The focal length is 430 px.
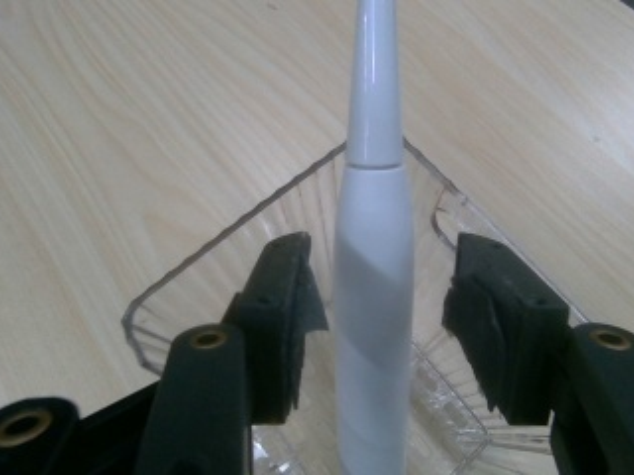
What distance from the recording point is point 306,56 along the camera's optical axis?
286 mm

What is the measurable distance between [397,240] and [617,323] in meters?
0.18

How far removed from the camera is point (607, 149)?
248 millimetres

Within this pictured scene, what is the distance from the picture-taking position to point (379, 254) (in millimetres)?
92

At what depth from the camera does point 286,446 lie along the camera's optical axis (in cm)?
19.5

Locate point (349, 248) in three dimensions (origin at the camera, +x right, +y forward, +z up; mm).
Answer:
(7, 94, -2)

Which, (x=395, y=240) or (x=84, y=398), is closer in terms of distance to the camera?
(x=395, y=240)

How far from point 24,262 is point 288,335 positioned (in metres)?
0.22

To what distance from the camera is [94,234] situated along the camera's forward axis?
24.2 centimetres

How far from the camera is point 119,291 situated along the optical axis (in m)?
0.23

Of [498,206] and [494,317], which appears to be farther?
[498,206]

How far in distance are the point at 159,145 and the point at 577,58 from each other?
0.906 feet

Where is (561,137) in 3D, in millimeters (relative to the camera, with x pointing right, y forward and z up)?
(149, 252, 61)

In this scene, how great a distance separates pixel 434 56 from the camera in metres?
0.28

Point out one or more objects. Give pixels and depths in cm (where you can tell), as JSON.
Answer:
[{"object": "white electric toothbrush", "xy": [373, 297], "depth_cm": 9.5}, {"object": "clear plastic tray", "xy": [220, 258]}]

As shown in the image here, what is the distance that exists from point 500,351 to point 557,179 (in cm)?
20.4

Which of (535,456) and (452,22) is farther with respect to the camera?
(452,22)

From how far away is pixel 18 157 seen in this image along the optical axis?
0.27 metres
